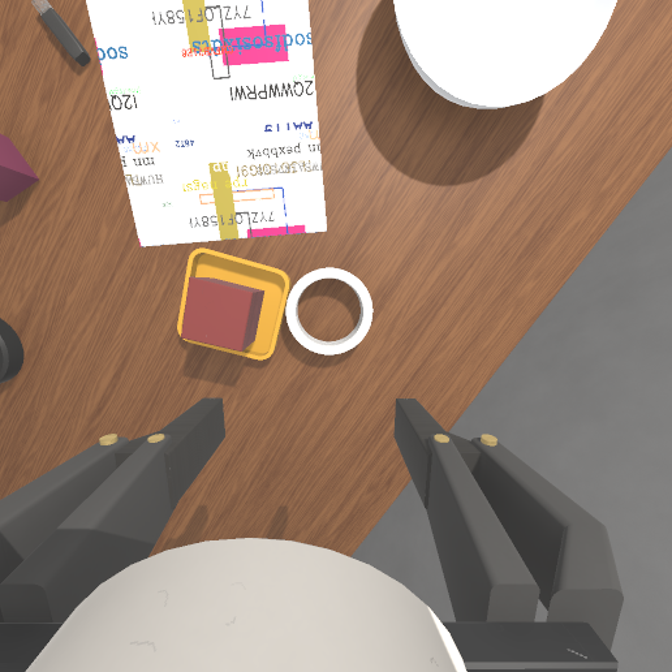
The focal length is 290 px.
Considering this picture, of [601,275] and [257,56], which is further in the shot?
[601,275]

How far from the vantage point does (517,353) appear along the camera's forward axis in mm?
444

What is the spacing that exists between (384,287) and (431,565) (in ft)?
1.189

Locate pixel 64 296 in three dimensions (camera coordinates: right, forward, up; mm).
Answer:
(-312, 328, 45)

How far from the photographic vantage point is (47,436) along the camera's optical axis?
357 millimetres

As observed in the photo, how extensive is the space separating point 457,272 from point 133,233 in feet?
1.220

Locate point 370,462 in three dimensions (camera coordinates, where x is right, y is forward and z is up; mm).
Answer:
(48, 384, -174)

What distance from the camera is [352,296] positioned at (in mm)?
343

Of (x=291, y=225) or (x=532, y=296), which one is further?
(x=532, y=296)

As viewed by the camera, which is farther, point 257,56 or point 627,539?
point 257,56

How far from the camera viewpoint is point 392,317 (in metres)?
0.349

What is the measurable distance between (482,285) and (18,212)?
525 mm

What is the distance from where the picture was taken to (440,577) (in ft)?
1.118

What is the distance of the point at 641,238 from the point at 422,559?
19.82 inches

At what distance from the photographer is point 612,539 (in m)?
0.231

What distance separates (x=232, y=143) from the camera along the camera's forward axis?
30.8 centimetres

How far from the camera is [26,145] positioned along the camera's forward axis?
30.0cm
